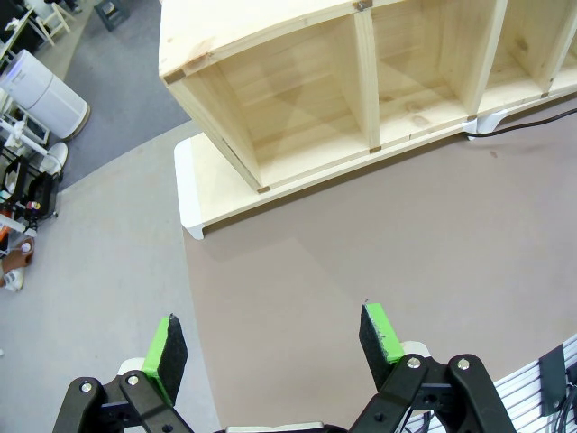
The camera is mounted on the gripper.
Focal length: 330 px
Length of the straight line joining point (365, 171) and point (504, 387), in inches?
approx 17.1 in

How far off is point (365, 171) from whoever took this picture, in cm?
Point (365, 171) sits about 55.4 cm away.

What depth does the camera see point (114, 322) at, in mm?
Estimated at 1423 mm.

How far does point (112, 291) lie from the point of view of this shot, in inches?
Looks like 58.5 in.

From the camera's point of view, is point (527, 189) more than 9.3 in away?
Yes.

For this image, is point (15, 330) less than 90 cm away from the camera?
No.

